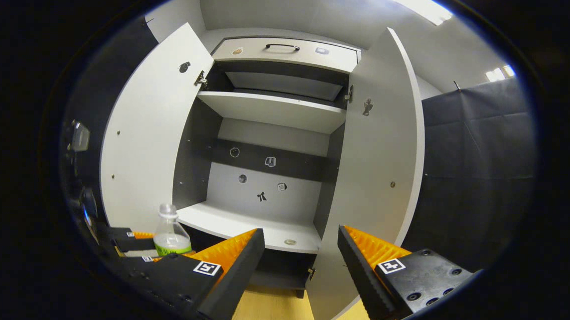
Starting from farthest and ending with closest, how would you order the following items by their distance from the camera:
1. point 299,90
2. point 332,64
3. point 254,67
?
point 299,90
point 254,67
point 332,64

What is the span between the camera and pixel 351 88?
37.9cm

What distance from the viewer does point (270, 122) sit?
0.634 m

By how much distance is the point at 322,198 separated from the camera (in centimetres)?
56.8

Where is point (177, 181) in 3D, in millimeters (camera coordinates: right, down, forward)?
(-351, 79, 427)

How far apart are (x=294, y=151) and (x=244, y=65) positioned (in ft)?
1.404

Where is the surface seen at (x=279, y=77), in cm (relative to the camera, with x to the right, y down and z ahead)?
(-2.6, -35.6, 53.5)

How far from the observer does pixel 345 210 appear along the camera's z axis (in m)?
0.297

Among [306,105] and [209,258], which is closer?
[209,258]

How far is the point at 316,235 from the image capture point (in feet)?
1.666

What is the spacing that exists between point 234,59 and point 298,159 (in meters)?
0.501

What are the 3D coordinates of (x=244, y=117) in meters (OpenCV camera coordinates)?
(-0.166, -0.197, 0.617)

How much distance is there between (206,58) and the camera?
1.206ft

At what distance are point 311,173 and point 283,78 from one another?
449 millimetres

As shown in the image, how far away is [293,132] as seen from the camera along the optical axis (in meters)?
0.655

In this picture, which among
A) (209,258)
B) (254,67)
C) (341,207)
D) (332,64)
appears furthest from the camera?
(254,67)

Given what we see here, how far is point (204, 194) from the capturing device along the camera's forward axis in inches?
24.82

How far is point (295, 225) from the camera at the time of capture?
586 millimetres

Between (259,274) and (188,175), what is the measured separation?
0.514 metres

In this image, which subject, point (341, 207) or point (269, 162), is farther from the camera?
point (269, 162)

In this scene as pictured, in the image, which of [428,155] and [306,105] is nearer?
[306,105]

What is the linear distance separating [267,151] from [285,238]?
389 mm

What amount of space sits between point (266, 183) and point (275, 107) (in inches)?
13.69
